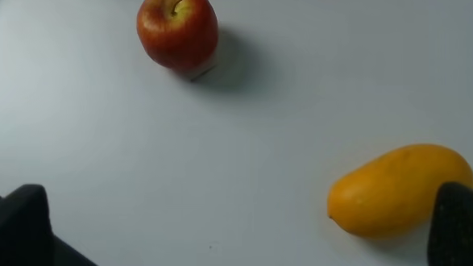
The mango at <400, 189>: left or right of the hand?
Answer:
right
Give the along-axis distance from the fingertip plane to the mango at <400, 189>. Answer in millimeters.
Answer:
204
